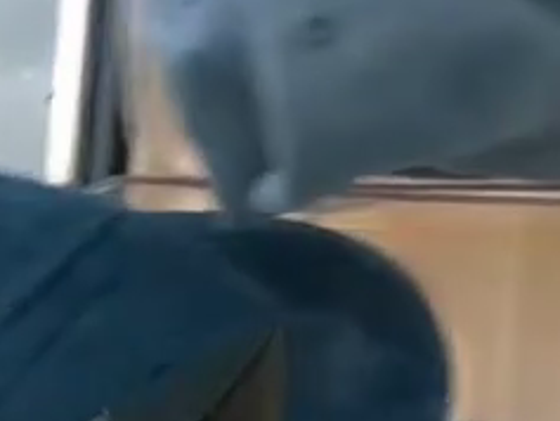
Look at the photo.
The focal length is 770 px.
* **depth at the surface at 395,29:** 17.2cm
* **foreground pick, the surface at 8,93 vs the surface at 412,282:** the surface at 412,282
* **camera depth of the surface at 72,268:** 18.5cm
